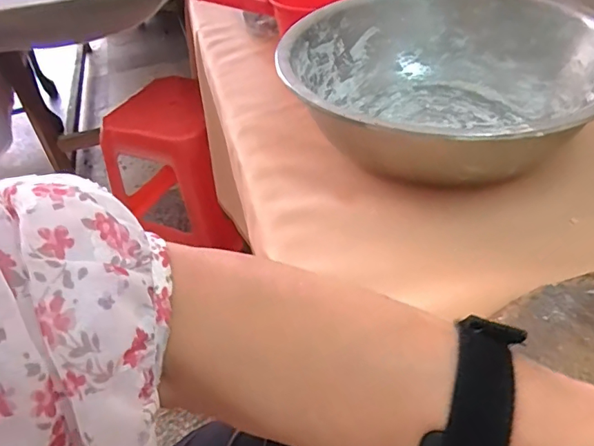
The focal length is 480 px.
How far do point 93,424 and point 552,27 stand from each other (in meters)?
0.62

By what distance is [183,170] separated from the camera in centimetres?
115.8

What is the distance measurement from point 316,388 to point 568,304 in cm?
23.2

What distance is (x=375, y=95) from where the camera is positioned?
0.63 m

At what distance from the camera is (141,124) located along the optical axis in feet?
3.62

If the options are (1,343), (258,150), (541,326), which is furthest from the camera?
(258,150)

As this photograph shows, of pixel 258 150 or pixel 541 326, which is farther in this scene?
pixel 258 150

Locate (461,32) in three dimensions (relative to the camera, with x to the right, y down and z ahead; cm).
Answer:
(21.7, -25.2, 62.1)

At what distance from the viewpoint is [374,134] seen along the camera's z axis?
38.7 cm

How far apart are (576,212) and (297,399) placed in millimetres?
378

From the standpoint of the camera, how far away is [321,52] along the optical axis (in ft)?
1.92

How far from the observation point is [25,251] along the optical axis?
145mm

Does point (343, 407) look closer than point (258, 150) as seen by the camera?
Yes

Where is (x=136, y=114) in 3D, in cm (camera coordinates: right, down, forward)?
(-38.2, -26.1, 113.0)

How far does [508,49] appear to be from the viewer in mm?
599

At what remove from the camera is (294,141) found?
0.56m

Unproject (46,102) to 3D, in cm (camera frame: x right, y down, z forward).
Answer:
(-116.9, -56.5, 221.0)

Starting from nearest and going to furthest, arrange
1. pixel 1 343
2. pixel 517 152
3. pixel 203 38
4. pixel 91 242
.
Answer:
pixel 1 343 → pixel 91 242 → pixel 517 152 → pixel 203 38

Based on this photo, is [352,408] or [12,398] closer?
[12,398]

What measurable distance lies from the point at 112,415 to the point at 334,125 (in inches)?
12.22

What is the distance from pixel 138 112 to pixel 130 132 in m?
0.06

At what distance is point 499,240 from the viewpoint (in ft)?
1.38

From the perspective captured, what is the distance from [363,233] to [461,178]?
0.10m
